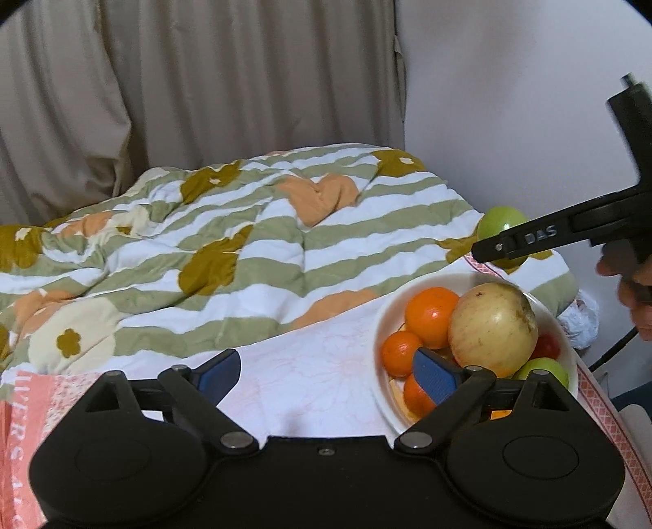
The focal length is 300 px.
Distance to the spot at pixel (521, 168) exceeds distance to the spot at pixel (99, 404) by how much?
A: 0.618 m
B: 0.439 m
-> A
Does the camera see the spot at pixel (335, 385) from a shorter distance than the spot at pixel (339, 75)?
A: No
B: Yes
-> B
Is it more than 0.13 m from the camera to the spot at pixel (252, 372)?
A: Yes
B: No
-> A
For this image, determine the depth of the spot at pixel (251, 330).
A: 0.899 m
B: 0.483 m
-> B
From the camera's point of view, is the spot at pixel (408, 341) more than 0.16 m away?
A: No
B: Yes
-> B
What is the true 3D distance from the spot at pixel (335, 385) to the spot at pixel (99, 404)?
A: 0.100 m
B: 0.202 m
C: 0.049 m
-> B
